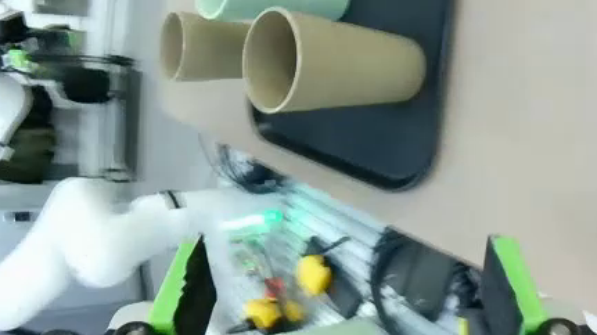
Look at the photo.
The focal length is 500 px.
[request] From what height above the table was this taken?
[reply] The camera is at 0.382 m.
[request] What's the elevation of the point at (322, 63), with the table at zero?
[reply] Its height is 0.138 m.
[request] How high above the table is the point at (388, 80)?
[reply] It's 0.055 m up.
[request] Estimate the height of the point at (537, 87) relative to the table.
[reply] Its height is 0.000 m.
